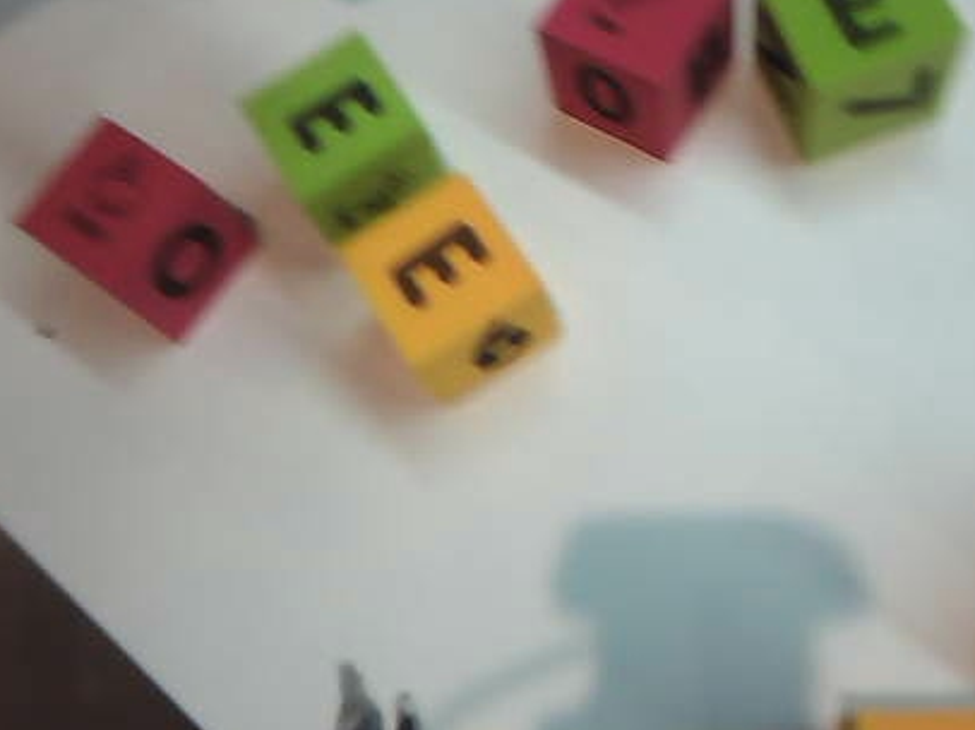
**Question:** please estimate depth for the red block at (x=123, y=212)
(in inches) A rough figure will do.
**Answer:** Approx. 15 in

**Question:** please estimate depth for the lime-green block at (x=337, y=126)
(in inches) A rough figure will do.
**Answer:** Approx. 15 in

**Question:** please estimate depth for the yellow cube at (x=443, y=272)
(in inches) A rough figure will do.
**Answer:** Approx. 14 in

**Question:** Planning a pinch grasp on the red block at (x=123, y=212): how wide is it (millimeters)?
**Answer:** Approx. 49 mm

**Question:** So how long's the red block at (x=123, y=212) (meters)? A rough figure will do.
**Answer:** Approx. 0.07 m

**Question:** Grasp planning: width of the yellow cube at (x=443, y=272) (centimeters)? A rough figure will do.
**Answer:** Approx. 5 cm

